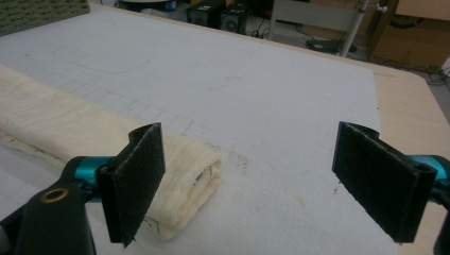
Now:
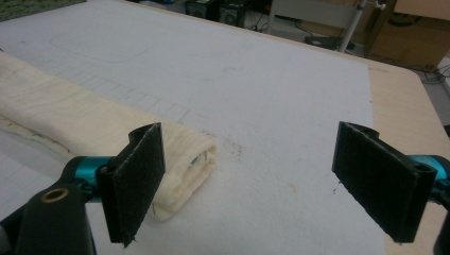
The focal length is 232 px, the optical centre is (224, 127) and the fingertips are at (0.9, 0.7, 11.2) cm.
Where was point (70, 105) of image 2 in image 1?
[72, 120]
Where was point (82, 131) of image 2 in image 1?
[84, 147]
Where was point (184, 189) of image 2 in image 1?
[189, 207]
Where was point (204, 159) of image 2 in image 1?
[209, 175]
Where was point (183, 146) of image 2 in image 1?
[187, 160]
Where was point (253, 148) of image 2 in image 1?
[258, 160]
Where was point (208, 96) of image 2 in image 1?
[212, 106]
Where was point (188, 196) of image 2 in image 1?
[193, 213]
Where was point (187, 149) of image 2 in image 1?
[191, 163]
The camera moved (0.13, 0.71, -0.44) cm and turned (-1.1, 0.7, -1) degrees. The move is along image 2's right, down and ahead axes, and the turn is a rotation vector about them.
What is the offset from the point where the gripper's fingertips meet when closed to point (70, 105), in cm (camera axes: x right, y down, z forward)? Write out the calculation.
Same point in image 1: (72, 120)
Lens distortion: small
Corrected for the turn = (72, 120) rotated by (1.1, -0.7, 1) degrees = (68, 113)
Parallax in y = 113 - 105 = 8 px, too small to triangulate
Estimated depth: about 21.4 cm
Right of the camera: about -14.4 cm
Down from the camera: about -2.0 cm
From the fingertips = (right, down, depth) - fingertips = (-14.4, -2.0, 21.4) - (0.9, 0.7, 11.2) = (-15.3, -2.7, 10.2) cm
Is that point where the fingertips would close? no
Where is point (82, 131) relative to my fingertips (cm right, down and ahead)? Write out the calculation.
Same point in image 1: (84, 147)
Lens distortion: small
Corrected for the turn = (84, 147) rotated by (1.1, -0.7, 1) degrees = (80, 140)
Parallax in y = 140 - 131 = 9 px, too small to triangulate
Estimated depth: about 18.8 cm
Right of the camera: about -11.7 cm
Down from the camera: about 0.3 cm
From the fingertips = (right, down, depth) - fingertips = (-11.7, 0.3, 18.8) - (0.9, 0.7, 11.2) = (-12.6, -0.4, 7.6) cm
Is that point where the fingertips would close? no
